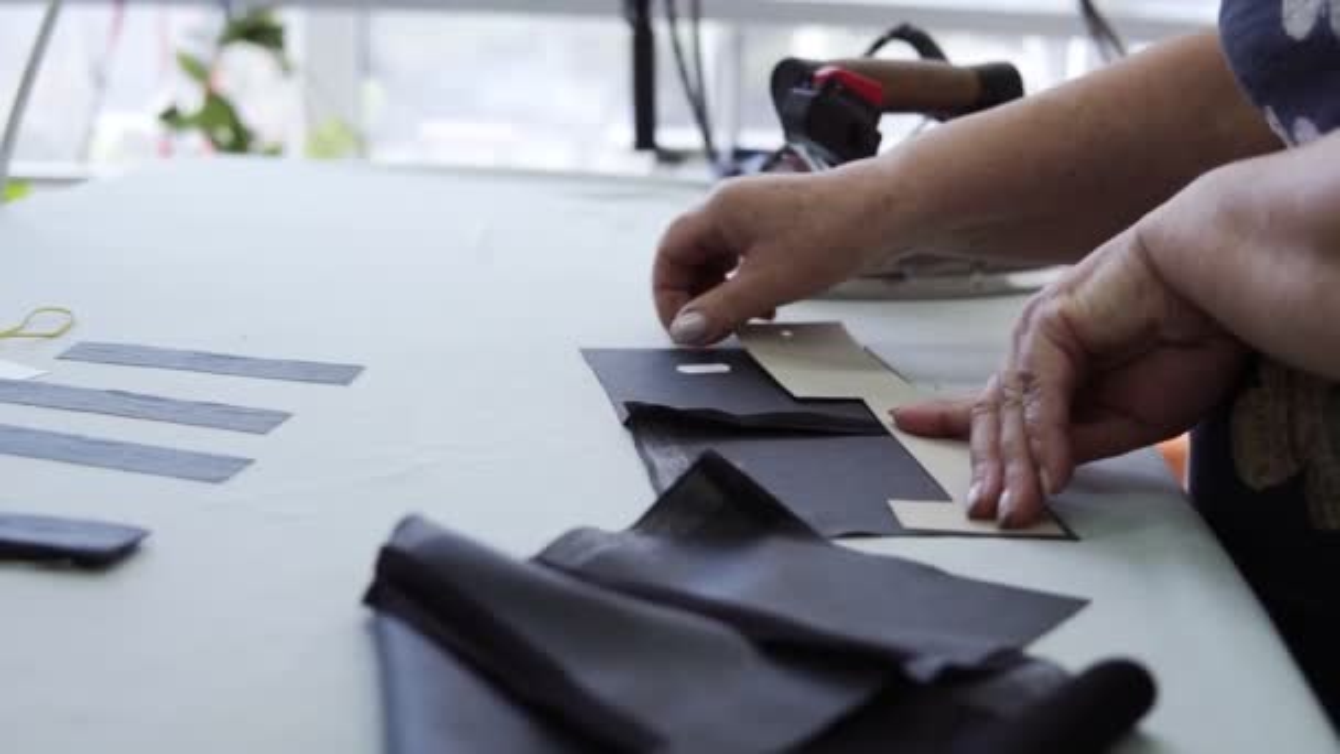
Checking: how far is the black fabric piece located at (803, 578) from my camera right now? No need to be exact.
99 centimeters
